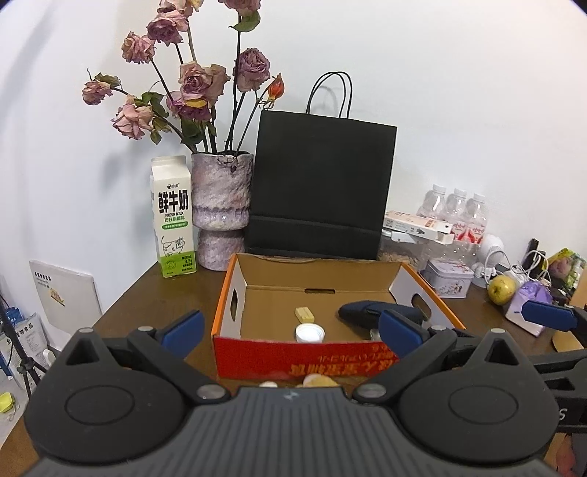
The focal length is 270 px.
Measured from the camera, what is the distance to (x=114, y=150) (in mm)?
586

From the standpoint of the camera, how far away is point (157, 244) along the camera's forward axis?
483 millimetres

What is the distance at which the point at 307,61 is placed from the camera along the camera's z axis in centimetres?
50.1

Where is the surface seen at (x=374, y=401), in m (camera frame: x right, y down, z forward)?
(0.020, 0.038, 0.056)

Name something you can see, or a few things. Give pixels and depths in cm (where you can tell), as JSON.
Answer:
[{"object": "dark pouch", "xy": [378, 312]}, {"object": "black bag", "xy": [319, 187], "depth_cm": 49.1}, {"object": "white cap", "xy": [310, 333], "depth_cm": 37.5}, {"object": "vase", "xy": [222, 213], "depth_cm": 50.3}, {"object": "table", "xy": [158, 294], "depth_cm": 45.4}, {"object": "small yellow block", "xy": [305, 315], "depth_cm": 42.4}]

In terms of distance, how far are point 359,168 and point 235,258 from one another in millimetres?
271

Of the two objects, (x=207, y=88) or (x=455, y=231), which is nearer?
(x=207, y=88)

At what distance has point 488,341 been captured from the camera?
0.247 feet

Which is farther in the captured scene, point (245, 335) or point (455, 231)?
point (455, 231)

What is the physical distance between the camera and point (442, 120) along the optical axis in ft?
1.718

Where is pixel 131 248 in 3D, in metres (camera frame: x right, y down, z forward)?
(-0.456, 0.012, 0.684)

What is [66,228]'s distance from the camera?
0.675 meters

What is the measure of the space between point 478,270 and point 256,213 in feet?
1.889

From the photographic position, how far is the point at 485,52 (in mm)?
437

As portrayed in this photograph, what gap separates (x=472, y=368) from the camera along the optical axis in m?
0.060

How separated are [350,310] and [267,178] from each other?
27.3 centimetres

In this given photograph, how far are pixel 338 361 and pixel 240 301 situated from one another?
197 mm

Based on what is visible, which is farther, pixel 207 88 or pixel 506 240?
pixel 506 240
